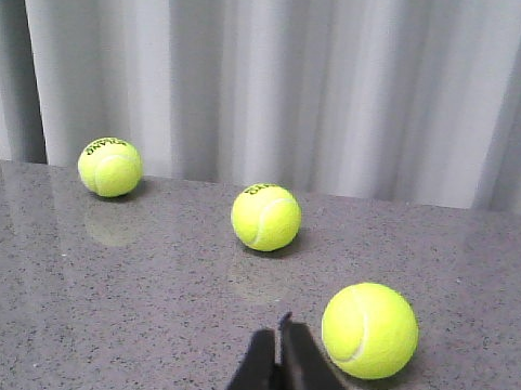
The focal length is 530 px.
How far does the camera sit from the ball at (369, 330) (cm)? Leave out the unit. 35
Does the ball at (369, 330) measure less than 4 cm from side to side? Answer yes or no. no
